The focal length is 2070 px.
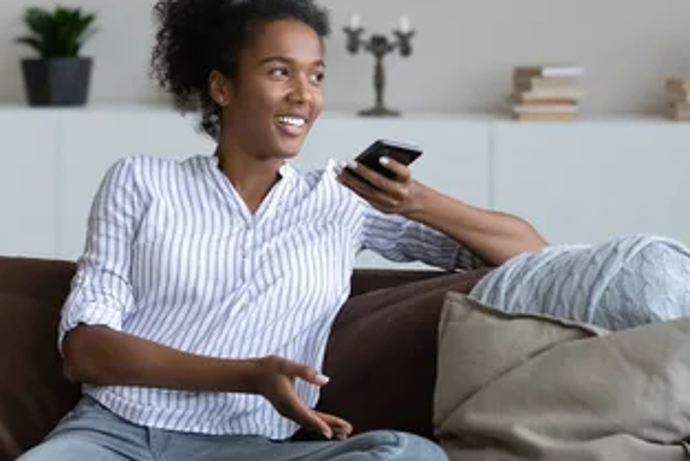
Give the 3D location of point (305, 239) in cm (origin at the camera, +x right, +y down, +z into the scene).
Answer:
(-6, 1, 321)

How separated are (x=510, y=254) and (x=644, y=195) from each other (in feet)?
7.08

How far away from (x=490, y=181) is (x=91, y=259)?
95.8 inches

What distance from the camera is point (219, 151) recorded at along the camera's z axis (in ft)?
10.8

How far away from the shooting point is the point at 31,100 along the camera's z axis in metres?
5.74

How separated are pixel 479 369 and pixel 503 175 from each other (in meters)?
2.48

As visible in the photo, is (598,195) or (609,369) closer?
(609,369)

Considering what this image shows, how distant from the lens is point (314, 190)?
326cm

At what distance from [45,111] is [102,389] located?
2.60 meters

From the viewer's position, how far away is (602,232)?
5.41 m

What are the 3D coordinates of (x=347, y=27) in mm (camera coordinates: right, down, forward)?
(6, -572, 5830)

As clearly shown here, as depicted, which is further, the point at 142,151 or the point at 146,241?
the point at 142,151

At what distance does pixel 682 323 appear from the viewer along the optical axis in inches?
115

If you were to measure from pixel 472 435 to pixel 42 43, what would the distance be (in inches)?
123

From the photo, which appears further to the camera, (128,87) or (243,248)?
(128,87)

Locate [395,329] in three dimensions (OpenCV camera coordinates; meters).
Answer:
(0.08, 0.15, 3.18)

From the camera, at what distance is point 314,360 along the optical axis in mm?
3160

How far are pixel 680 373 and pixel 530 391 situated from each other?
211 millimetres

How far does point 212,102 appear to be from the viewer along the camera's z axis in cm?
335

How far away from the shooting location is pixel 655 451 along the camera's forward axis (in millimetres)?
2811

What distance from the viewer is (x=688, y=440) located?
9.37ft
